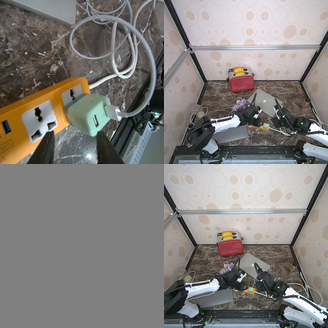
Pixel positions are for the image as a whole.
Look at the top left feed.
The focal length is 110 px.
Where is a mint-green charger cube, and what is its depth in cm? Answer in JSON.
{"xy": [86, 113], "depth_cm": 11.0}
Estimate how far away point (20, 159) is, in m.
0.11
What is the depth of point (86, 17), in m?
0.21
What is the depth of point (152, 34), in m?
0.39
